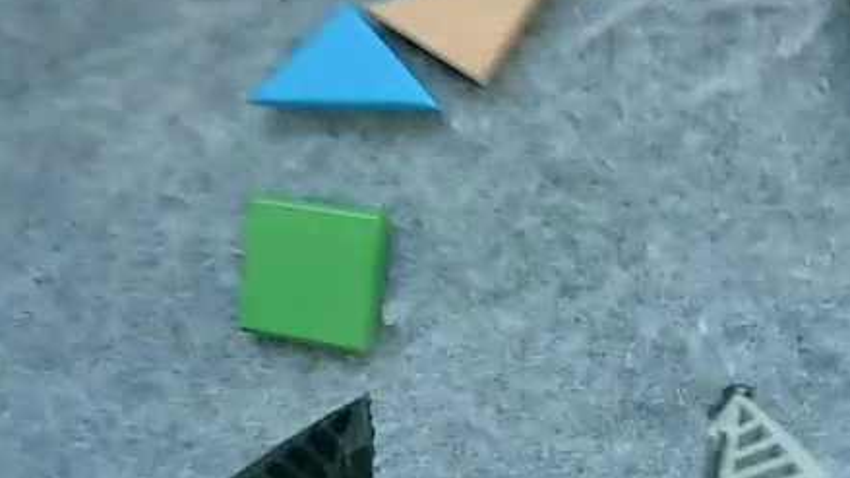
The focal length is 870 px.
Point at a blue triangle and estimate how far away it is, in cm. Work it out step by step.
Location: (345, 68)
Edge pixels: (345, 107), (348, 6)
Span in the image = sqrt((348 - 345)^2 + (107 - 6)^2) = 101 px
True span: about 2.4 cm
Distance from the camera = focal length * true span / span in the image = 870 * 2.4 / 101 = 20.7 cm
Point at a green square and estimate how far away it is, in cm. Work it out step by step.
Location: (314, 258)
Edge pixels: (247, 265), (383, 282)
Span in the image = sqrt((383 - 247)^2 + (282 - 265)^2) = 137 px
True span: about 3.5 cm
Distance from the camera = focal length * true span / span in the image = 870 * 3.5 / 137 = 22.2 cm
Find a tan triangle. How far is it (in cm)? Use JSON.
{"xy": [469, 20], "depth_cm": 20.2}
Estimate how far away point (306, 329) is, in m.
0.22
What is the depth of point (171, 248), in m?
0.23
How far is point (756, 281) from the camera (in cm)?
19.9
